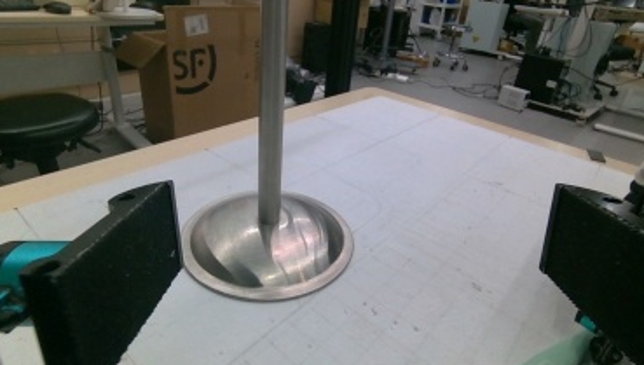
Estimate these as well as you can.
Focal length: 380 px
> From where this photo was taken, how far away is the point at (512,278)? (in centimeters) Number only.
31.9
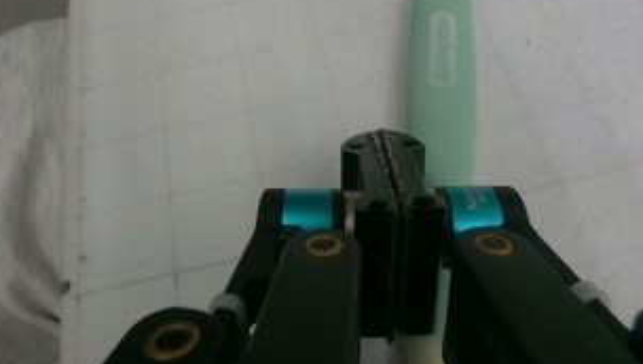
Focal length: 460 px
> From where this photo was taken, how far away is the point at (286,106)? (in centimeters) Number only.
12.4
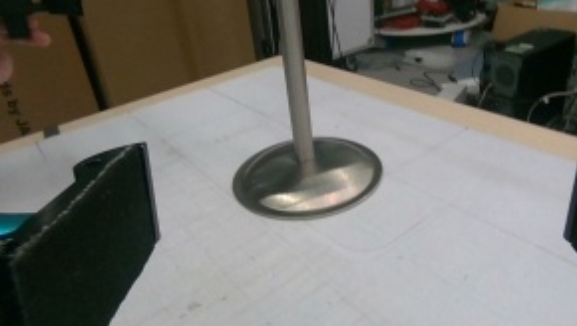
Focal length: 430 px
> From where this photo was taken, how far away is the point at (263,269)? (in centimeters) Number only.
32.4
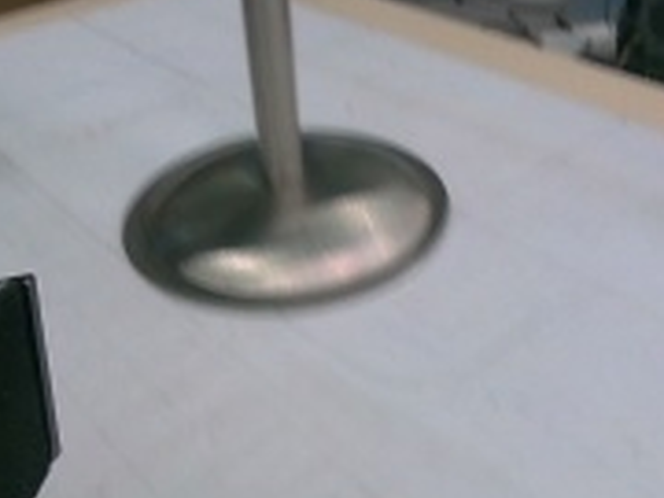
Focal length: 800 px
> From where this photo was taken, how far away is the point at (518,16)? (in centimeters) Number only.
243.3
